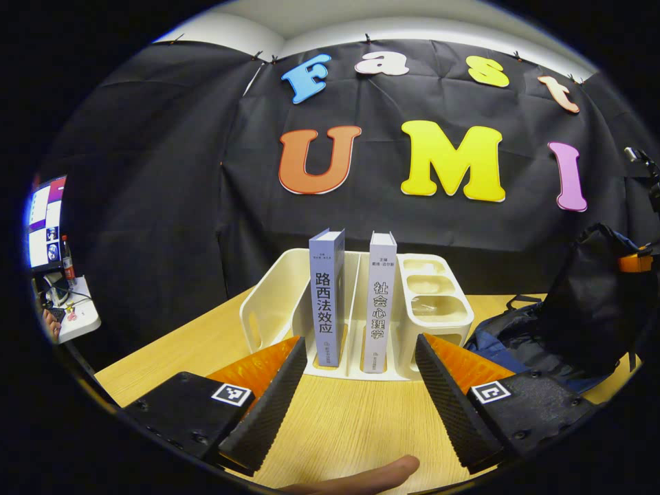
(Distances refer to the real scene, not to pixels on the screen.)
Query: Estimate the distance that separates the spot at (517, 352) and the spot at (345, 190).
Result: approx. 675 mm
Query: the depth at the spot at (414, 383)?
Result: approx. 250 mm
Query: What's the length of the vector from the spot at (368, 363) to the spot at (291, 124)?
Result: approx. 871 mm
